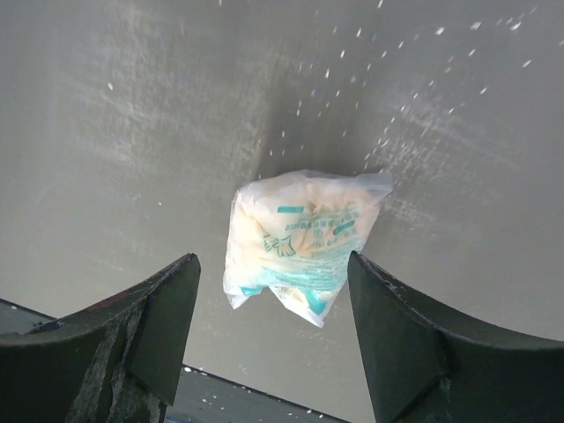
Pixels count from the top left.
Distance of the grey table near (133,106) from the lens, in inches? Approximately 7.8 inches.
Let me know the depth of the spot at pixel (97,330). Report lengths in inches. Approximately 2.7 inches.
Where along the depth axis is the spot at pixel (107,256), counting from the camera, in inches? Approximately 9.5 inches.
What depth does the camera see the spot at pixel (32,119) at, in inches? Approximately 8.2 inches.
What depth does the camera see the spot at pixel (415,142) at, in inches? Approximately 7.2 inches.
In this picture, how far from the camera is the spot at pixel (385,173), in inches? Approximately 7.3 inches.
